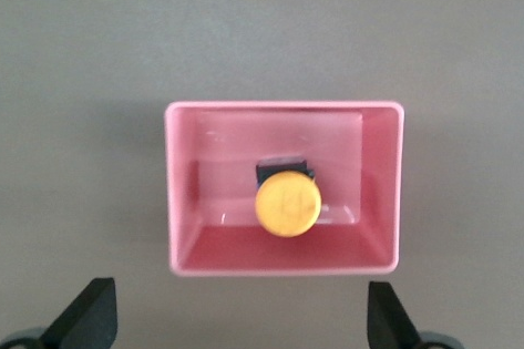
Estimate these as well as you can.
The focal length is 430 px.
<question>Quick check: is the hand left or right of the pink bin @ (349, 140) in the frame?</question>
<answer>left</answer>
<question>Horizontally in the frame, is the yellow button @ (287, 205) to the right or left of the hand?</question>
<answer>right</answer>
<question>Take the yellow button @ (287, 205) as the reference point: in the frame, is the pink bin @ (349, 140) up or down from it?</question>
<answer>up</answer>
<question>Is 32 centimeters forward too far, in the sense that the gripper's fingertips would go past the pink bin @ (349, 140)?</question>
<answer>Yes.</answer>
